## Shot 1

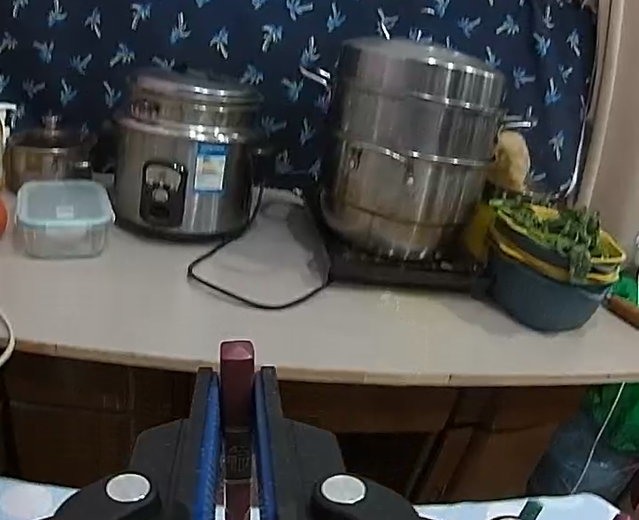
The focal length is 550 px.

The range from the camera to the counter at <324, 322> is 72.9 centimetres.
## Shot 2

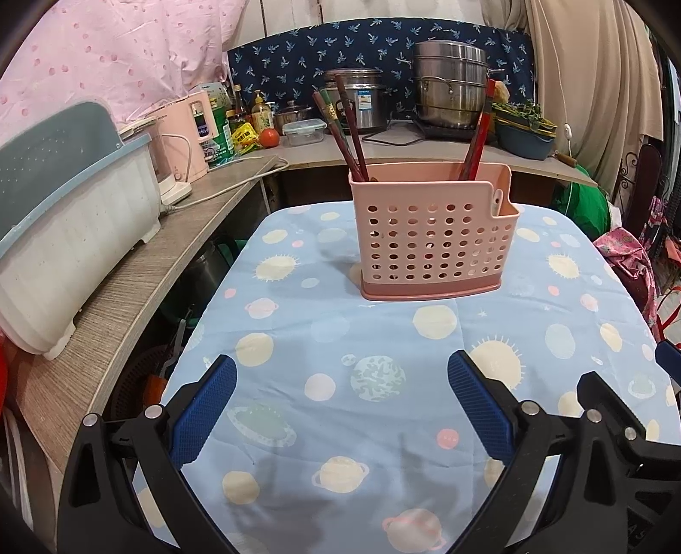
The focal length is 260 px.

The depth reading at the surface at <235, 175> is 57.2 centimetres.
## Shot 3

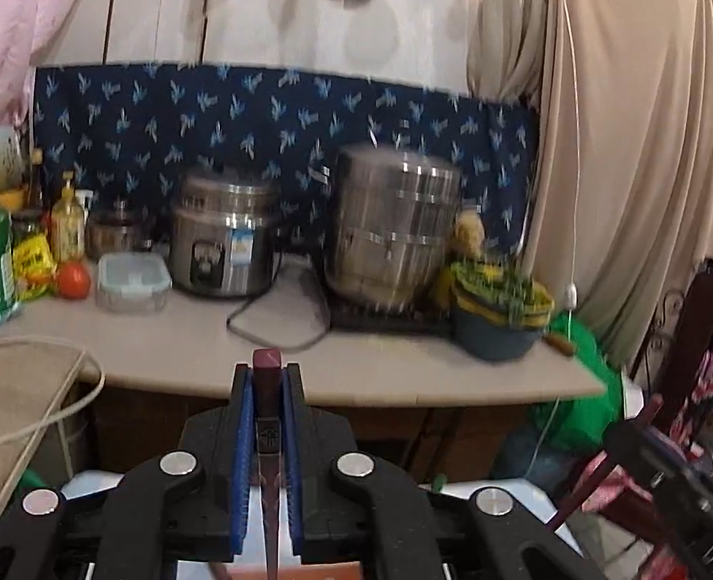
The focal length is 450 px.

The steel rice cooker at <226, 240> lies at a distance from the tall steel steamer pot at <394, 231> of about 34.3 centimetres.
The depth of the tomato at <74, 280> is 79.5 centimetres.
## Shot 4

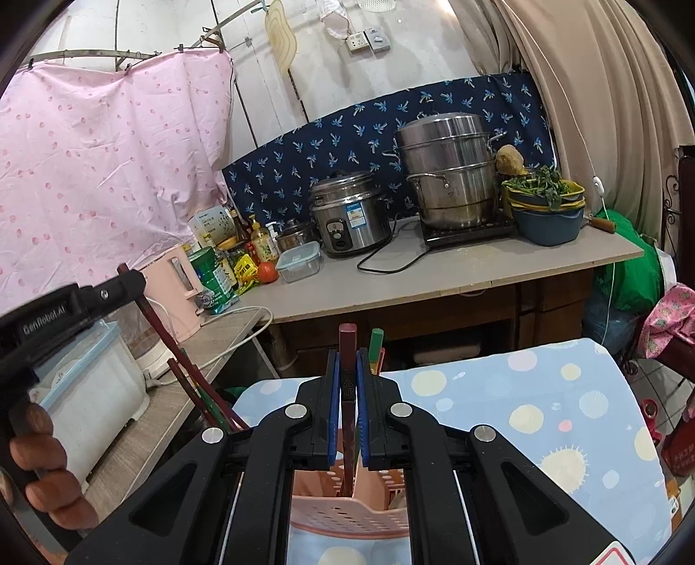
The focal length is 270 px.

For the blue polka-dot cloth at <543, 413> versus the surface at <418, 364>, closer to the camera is the blue polka-dot cloth at <543, 413>.
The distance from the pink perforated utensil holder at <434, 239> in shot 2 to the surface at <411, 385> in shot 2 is 14.5 centimetres.
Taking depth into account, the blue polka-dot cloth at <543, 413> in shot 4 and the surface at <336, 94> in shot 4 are 127.7 centimetres apart.
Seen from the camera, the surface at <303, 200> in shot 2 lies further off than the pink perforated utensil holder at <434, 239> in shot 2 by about 60.9 centimetres.
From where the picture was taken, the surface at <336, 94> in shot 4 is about 95.2 centimetres away.
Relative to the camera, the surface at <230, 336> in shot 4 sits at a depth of 59.1 centimetres.
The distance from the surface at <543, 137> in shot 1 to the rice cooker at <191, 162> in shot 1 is 75.2 centimetres.
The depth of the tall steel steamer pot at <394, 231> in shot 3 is 88.2 centimetres.
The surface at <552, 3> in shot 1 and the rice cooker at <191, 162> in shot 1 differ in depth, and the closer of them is the rice cooker at <191, 162> in shot 1.
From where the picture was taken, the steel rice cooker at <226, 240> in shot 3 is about 89.4 centimetres away.
